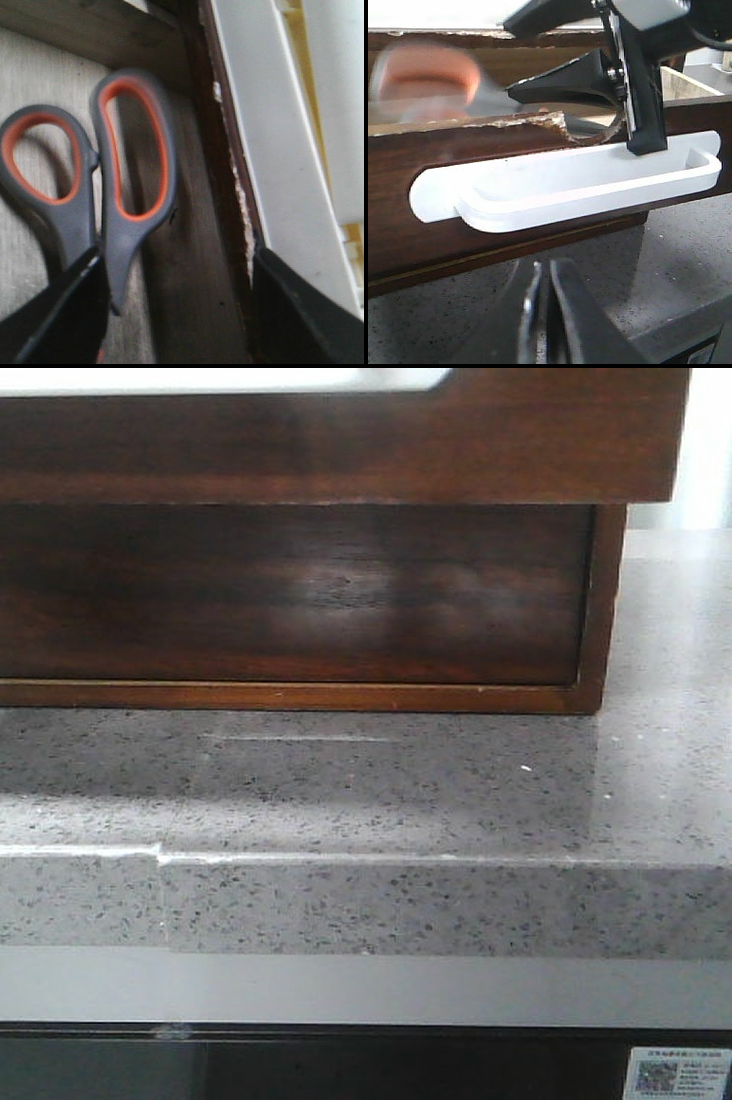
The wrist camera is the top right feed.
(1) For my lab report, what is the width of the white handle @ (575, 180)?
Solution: 3.7 cm.
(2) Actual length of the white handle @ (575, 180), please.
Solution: 17.9 cm.
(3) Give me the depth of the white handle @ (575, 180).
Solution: 25.9 cm.
